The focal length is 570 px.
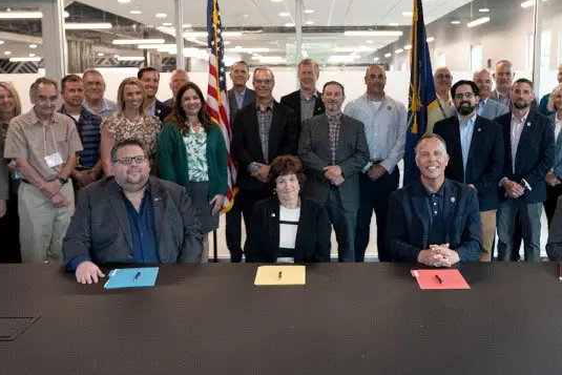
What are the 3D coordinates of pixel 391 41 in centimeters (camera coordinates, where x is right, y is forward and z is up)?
(112, 572, 149)

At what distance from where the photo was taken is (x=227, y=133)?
4.45m

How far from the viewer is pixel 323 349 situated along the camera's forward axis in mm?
1625

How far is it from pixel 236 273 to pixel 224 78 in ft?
8.89

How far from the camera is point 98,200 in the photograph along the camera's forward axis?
2718 millimetres

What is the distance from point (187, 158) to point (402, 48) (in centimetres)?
296

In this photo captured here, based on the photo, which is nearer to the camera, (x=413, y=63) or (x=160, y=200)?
(x=160, y=200)

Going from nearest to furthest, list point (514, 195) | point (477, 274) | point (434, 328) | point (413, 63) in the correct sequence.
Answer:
1. point (434, 328)
2. point (477, 274)
3. point (514, 195)
4. point (413, 63)

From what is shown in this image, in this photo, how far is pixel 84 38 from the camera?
5.91 m

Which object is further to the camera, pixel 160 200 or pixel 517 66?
pixel 517 66

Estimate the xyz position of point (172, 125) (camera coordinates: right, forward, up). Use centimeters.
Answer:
(-69, 375, 40)

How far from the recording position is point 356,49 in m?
5.70

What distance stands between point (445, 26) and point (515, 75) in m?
0.87

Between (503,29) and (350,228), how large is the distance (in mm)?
2943

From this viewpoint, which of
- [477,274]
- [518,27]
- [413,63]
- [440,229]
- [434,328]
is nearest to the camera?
[434,328]

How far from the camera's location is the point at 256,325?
182 cm

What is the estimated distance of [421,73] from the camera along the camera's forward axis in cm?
445

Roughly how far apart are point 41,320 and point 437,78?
360 centimetres

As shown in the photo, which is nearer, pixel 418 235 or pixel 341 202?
pixel 418 235

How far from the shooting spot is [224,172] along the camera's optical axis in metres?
3.92

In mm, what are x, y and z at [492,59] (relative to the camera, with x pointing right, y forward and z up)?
(2153, 5650, 1307)

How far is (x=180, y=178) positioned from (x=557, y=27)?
4170mm

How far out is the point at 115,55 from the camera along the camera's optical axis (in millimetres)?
5880
